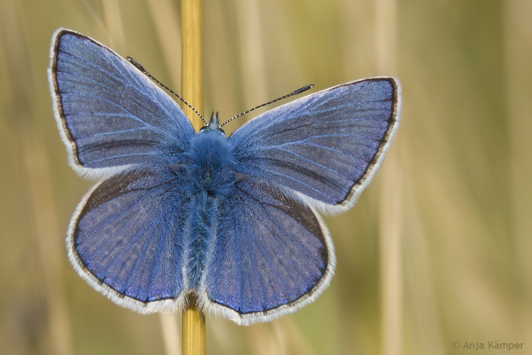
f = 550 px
Query: At what distance from the camera does the blue butterfly at x=210, y=186 appear?
Result: Roughly 5.2 cm.
Query: Which sits in front relative to the camera, the point at x=89, y=50 or the point at x=443, y=24?
Result: The point at x=89, y=50.
Query: Guess how far the point at x=505, y=8 is from the lens.
Result: Roughly 6.4 cm.
Query: Roughly how far is the blue butterfly at x=210, y=186 from the point at x=505, y=8 in the actual scene?
Result: Roughly 4.1 cm.
Query: How far away from the viewer does the point at x=123, y=218 sit?
Result: Roughly 4.9 cm.
Query: The point at x=443, y=24 and the point at x=89, y=50: distance?
Result: Roughly 4.3 cm.
